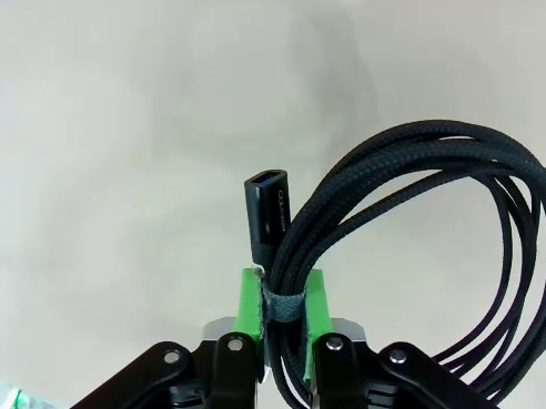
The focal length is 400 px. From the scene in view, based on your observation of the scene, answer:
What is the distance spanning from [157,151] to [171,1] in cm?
10.2

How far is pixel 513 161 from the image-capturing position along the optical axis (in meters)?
0.12

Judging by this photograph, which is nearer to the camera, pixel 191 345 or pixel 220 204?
pixel 220 204

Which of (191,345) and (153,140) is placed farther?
(191,345)

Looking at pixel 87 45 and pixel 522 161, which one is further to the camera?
pixel 87 45

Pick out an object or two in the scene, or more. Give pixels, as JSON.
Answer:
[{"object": "coiled black cable", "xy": [446, 241]}]

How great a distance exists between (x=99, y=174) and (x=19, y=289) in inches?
6.62

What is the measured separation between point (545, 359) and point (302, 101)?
0.34 m

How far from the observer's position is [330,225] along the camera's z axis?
0.13 m

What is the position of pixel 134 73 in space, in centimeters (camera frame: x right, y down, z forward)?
(-9.2, -8.7, 24.8)

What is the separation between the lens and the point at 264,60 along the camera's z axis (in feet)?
0.79

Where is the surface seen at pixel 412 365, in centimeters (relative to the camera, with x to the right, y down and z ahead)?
(3.8, 4.4, 10.0)

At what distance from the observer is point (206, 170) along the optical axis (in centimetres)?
27.0

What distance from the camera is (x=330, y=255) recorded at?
0.942 ft

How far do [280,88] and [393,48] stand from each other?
7.6 centimetres

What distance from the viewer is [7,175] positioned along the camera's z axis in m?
0.29

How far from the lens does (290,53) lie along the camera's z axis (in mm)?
237

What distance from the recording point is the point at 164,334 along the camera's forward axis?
0.33 m
